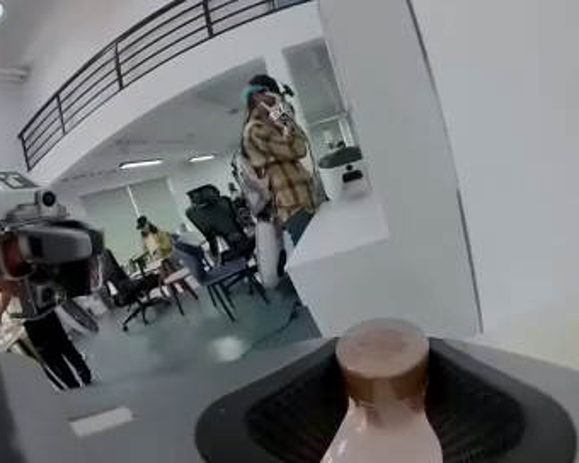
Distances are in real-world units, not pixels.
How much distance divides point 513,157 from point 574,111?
0.173 metres

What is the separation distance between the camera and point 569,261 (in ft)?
0.728

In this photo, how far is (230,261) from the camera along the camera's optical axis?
2.711 meters

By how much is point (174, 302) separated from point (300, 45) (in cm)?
353.6

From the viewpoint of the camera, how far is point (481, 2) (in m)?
0.232

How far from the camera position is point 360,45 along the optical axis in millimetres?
583

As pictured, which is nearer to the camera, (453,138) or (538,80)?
(538,80)

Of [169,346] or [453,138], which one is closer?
[453,138]

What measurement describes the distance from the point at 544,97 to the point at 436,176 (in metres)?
0.459

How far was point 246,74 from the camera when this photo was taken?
2929 mm

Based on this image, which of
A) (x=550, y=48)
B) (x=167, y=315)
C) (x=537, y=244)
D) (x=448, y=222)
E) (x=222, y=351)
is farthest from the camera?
(x=167, y=315)

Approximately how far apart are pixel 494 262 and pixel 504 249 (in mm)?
101

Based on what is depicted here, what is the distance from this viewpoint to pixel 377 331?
0.311ft

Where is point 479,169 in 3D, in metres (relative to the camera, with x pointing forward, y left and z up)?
(0.458, -0.417, 0.140)

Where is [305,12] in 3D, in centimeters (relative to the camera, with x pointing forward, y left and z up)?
(225.8, 1.2, 228.3)

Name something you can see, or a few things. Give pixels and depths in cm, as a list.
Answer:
- brown cap (384, 360): 8.1 cm

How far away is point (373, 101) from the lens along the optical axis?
0.620 metres

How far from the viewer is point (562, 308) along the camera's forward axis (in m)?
0.253
